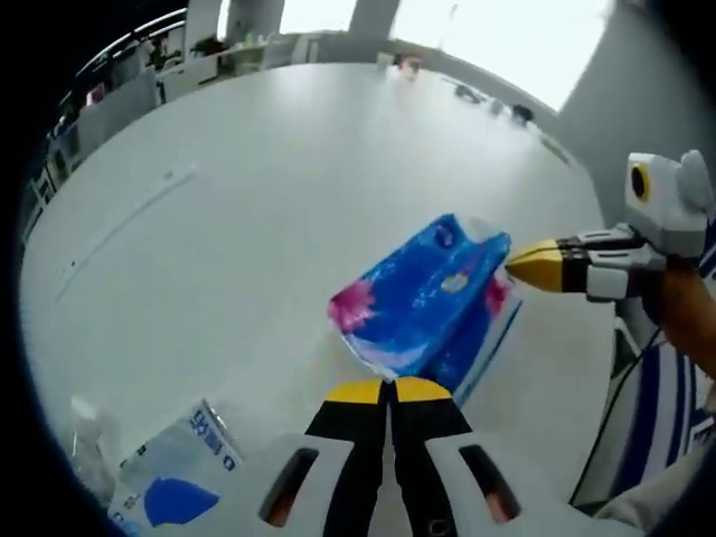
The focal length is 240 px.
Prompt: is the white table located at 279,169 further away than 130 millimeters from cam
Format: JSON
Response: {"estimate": true}

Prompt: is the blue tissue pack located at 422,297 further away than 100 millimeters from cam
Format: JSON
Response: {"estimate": true}

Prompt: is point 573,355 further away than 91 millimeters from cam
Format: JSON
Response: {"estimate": true}

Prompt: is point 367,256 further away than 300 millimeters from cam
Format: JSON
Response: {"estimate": false}

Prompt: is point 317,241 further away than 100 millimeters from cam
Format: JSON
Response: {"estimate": true}

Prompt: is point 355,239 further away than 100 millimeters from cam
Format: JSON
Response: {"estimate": true}

